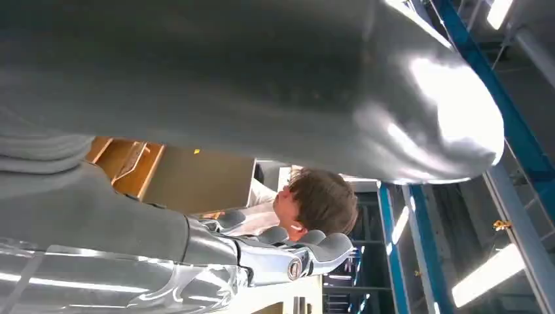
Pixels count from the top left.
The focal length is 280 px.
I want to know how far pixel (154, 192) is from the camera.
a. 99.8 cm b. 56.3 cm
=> b
